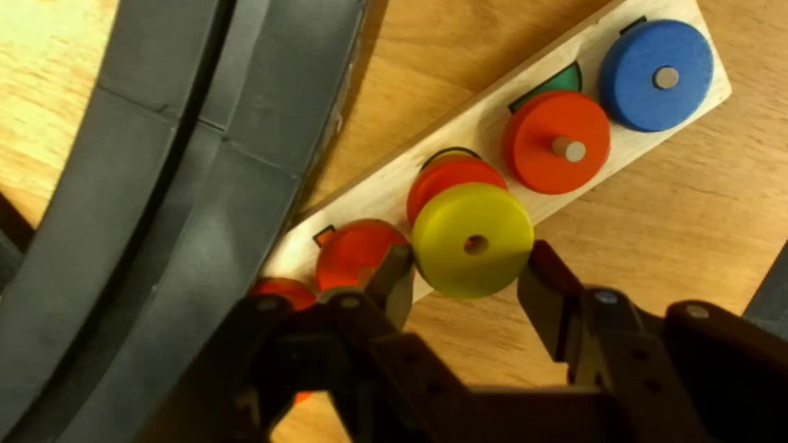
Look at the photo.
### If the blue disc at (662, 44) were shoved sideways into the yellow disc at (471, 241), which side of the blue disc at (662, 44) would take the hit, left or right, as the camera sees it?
left

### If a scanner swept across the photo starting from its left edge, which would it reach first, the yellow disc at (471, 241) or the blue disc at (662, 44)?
the yellow disc

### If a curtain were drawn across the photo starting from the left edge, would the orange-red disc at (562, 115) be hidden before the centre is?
no

